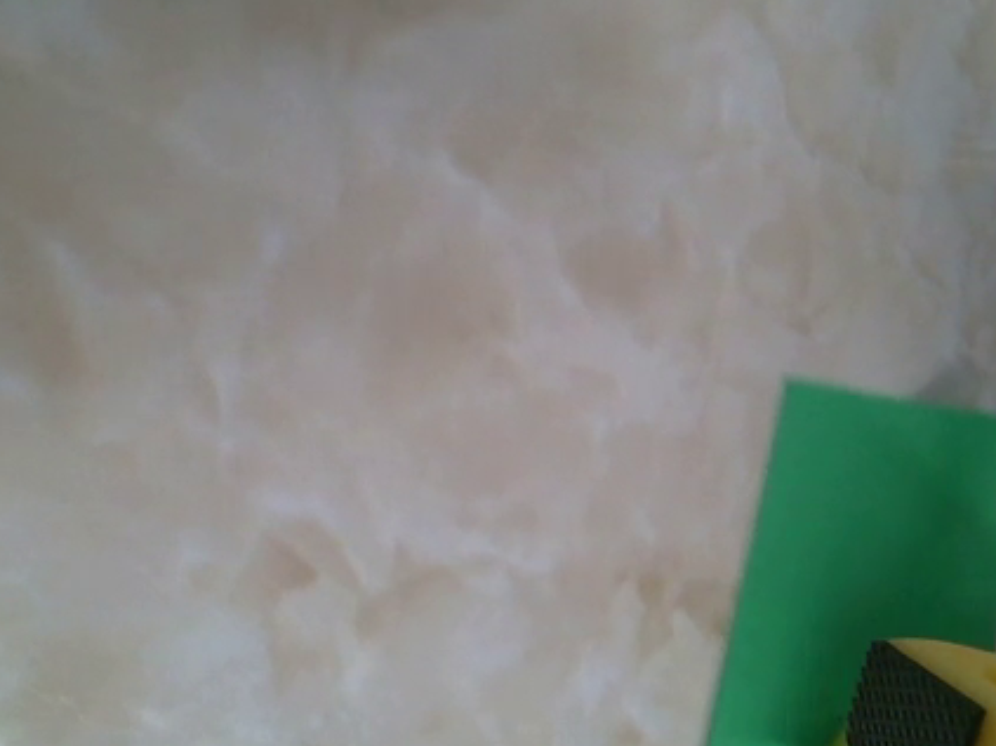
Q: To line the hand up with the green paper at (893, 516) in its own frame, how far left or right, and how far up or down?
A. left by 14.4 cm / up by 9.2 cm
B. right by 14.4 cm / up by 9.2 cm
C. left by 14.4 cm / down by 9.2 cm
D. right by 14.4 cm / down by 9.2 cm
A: D
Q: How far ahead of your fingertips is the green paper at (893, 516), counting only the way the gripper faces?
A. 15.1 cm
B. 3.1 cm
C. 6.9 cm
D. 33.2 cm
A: A
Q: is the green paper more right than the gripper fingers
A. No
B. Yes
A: B
